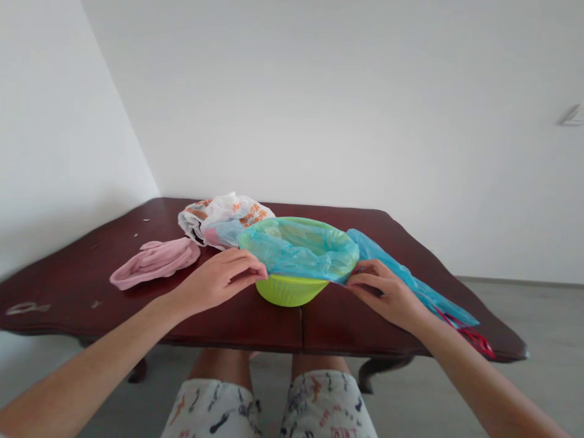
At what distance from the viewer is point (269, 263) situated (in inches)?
13.28

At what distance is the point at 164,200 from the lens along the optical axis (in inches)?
44.92

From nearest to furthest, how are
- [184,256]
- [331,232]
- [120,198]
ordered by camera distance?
[331,232]
[184,256]
[120,198]

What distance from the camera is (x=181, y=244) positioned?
22.30 inches

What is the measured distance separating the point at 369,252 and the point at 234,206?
0.504 meters

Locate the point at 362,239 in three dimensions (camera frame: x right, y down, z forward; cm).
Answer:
(26.2, 10.2, 72.4)

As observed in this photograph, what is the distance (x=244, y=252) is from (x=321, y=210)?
88.7 cm

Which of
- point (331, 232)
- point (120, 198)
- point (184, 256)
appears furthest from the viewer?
point (120, 198)

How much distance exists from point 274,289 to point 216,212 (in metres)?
0.381

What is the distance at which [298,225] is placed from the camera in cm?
48.5

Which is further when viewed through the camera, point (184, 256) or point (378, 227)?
point (378, 227)

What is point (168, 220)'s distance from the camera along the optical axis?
1023 mm

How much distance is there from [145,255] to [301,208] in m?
0.863

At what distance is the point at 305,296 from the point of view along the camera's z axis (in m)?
0.488

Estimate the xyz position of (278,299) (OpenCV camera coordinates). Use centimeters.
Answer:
(-3.3, 26.5, 47.4)

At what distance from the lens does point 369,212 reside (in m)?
1.110

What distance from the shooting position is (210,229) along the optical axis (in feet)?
2.028

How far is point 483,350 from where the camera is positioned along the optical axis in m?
0.457

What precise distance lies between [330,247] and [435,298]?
0.377m

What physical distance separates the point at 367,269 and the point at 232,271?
0.258 m

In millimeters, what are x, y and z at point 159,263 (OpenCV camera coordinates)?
(-375, 167, 517)
